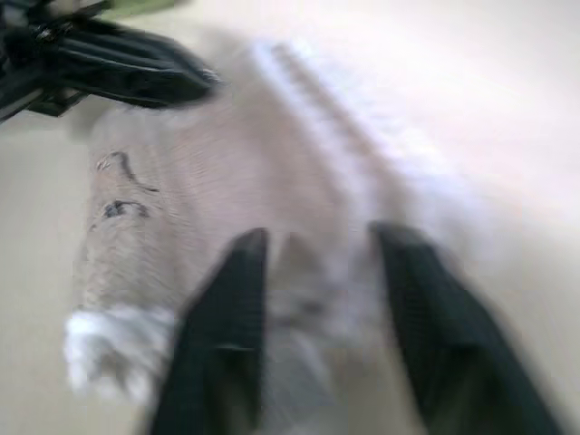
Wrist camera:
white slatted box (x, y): not found
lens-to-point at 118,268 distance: 11.0 centimeters
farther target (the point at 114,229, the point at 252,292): the point at 114,229
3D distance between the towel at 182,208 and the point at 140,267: 2.8 centimeters
